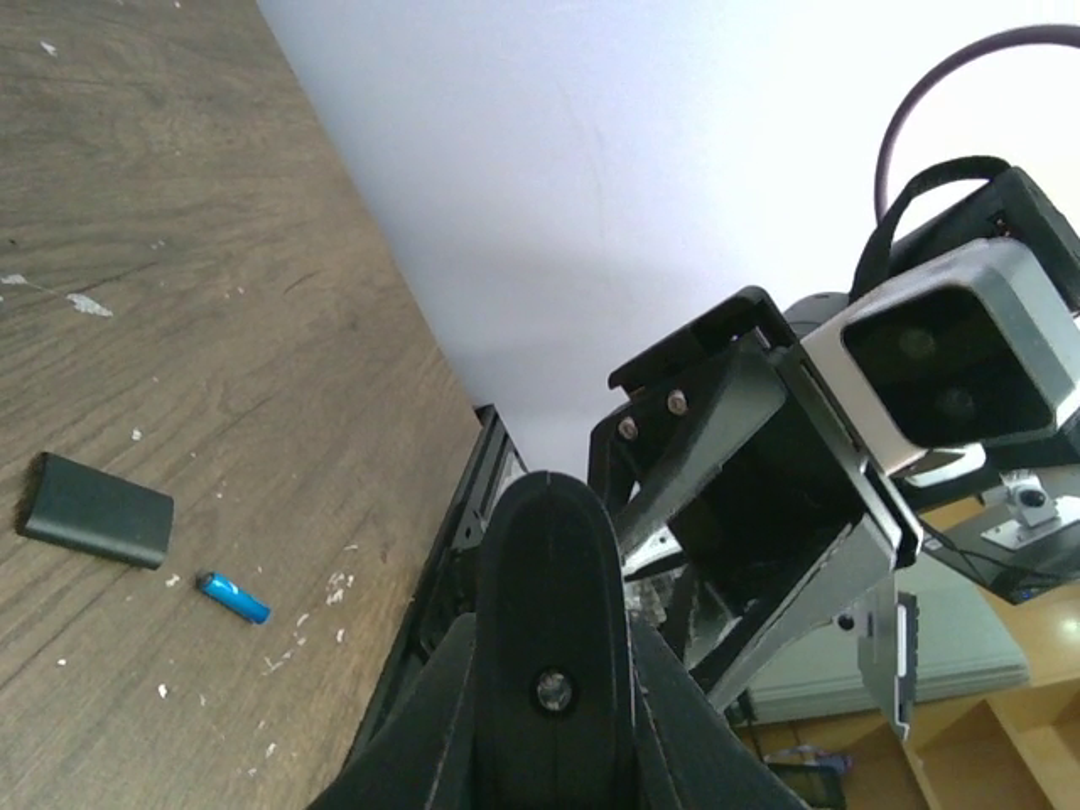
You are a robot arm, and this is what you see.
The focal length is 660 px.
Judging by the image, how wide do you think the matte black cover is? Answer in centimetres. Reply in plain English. Probably around 3.6 cm.
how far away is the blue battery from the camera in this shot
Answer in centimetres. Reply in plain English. Somewhere near 34.3 cm.
